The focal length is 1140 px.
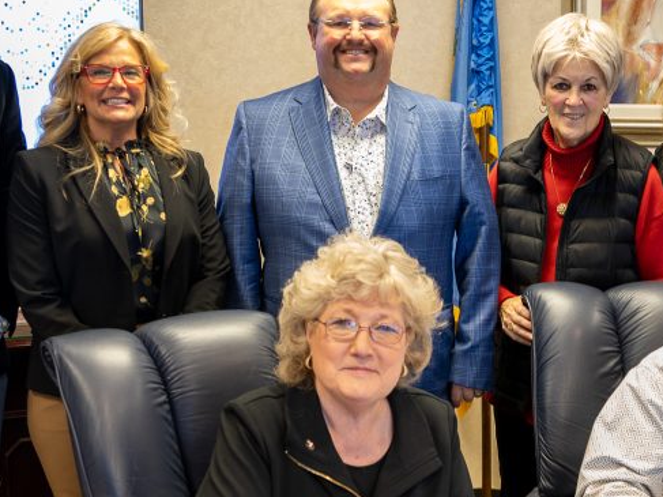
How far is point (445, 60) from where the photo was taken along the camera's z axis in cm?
388

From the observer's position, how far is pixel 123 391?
5.87ft

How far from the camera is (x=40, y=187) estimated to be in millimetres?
2424

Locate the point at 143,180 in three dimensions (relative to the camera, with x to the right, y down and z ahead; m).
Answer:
(-0.41, -0.15, 2.51)

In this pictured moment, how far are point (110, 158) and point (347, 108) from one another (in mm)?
537

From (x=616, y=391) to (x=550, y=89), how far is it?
36.3 inches

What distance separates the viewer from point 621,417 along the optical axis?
1911 mm

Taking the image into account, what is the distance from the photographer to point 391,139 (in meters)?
2.58

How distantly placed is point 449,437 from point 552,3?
8.02 ft

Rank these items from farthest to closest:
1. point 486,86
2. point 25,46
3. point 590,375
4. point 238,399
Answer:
point 486,86, point 25,46, point 590,375, point 238,399

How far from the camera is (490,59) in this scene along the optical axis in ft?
12.4

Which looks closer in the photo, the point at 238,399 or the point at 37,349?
the point at 238,399

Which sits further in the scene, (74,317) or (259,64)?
(259,64)

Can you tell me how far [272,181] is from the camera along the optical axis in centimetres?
253

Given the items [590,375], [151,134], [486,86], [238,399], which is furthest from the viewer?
[486,86]

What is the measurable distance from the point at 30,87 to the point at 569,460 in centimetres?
182

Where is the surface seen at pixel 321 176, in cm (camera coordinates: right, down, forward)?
(-2, -16, 253)

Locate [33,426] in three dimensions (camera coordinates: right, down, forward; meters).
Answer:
(-0.63, 0.38, 2.40)

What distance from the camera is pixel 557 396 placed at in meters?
2.16

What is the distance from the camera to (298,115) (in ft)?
8.46

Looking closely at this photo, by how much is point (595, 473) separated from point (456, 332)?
80 cm

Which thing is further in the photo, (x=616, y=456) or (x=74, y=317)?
(x=74, y=317)

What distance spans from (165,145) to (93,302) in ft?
1.32
